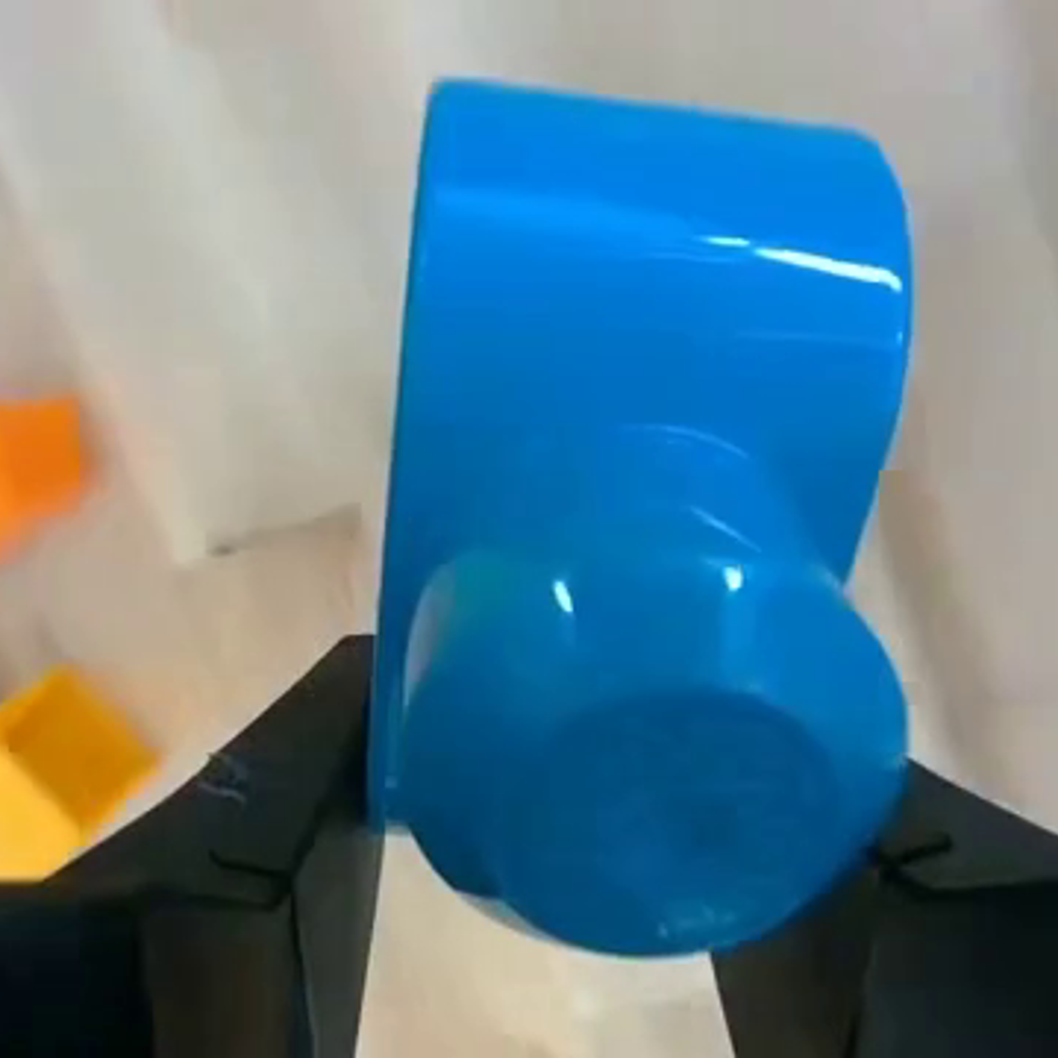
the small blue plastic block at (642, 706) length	0.058m
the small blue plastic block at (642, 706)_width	0.032m
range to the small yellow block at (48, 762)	0.190m
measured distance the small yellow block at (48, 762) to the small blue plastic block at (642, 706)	0.172m
